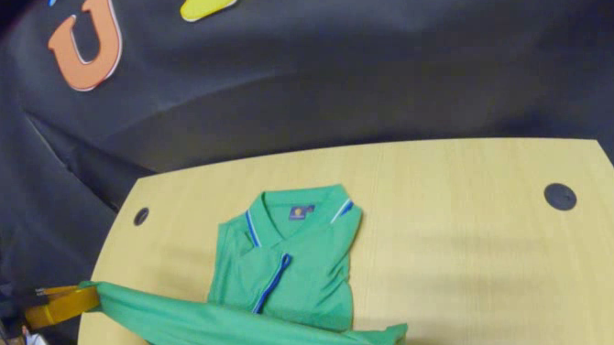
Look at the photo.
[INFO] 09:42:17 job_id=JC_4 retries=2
Query: At what distance from the camera does the spot at (x=244, y=35) appear? (in centimetres) Digits only.
Result: 40.5
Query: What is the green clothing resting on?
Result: The green clothing is on a light wooden table.
Query: Is the shirt located at (x=290, y=270) or is the spot at (x=506, y=267) the farther one from the camera?
Result: shirt located at (x=290, y=270)
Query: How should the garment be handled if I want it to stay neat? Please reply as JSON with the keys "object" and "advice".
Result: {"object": "green polo shirt", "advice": "Grip the fabric gently, lift it slowly and lay it flat so it doesn't crease or drag."}
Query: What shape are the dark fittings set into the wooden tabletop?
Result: They are round.
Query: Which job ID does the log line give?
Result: JC_4
